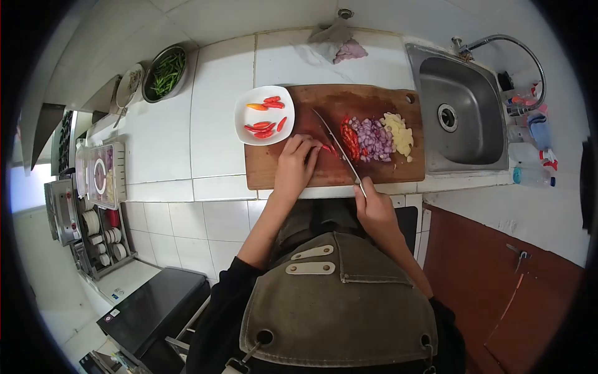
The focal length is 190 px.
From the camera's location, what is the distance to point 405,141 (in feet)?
1.212

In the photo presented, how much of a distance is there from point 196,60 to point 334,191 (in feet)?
1.771

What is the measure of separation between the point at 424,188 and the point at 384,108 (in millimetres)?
228

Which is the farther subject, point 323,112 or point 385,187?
point 385,187

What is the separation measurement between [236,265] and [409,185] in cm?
44.4

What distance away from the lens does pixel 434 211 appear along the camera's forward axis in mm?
1247

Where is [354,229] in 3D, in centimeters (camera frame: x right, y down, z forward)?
(11.5, 10.0, 40.9)

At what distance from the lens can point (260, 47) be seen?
39.5cm

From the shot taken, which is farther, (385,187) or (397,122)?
(385,187)

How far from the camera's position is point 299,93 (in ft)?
1.234

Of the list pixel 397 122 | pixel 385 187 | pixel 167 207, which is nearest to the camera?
pixel 397 122

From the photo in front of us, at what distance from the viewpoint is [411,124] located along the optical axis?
37.7 centimetres

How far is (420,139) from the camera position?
0.384 meters

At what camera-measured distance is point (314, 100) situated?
0.378 m

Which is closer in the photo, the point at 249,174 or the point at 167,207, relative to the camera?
the point at 249,174

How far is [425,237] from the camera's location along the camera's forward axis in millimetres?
1340

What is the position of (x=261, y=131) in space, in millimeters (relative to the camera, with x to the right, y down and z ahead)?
(-86, -110, 375)

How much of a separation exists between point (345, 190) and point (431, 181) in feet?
0.777

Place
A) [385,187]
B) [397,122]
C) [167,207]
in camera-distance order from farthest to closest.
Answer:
[167,207] → [385,187] → [397,122]

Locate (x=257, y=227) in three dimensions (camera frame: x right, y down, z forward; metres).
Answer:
(-0.092, 0.085, 0.367)

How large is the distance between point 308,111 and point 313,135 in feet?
0.180

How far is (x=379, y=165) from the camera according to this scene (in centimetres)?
39.5

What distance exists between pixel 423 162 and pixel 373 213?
203 mm
